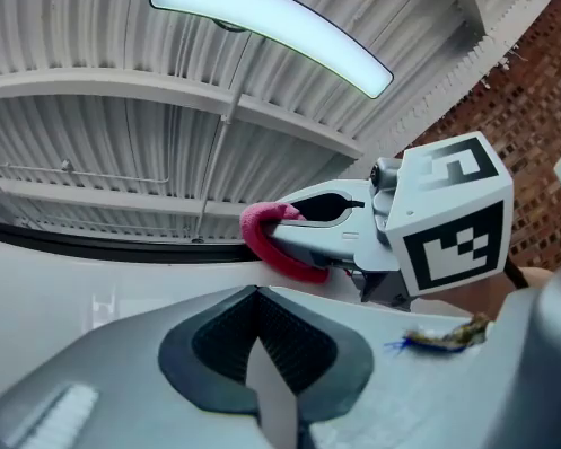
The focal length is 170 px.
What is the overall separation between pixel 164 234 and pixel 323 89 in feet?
11.373

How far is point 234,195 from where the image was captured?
222.6 centimetres

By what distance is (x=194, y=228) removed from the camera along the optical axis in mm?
2939

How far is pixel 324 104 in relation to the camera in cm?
117.5

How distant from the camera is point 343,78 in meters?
0.638

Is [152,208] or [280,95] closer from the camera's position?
[280,95]

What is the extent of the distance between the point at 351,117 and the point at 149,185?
2.317 meters

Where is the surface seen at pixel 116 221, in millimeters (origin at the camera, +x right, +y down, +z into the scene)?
(-2798, 36, 2267)

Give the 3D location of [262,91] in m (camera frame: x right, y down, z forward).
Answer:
(-0.126, -0.944, 1.005)

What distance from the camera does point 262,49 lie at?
72.8 cm

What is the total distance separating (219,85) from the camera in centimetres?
89.8

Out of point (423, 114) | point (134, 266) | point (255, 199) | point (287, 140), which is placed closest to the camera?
point (134, 266)

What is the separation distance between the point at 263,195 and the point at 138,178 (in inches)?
62.52

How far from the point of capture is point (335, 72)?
0.606 meters

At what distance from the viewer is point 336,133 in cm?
142.1

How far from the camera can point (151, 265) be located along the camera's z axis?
144 millimetres

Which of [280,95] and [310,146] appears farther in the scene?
[310,146]

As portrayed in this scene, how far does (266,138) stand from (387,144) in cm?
108.2

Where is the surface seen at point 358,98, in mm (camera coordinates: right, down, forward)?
(666, -1035, 1137)

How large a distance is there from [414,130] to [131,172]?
8.985 ft

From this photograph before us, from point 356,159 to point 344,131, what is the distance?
0.305m

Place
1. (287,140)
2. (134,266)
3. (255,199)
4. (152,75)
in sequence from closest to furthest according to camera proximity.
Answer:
(134,266), (152,75), (287,140), (255,199)

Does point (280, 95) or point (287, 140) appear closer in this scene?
point (280, 95)
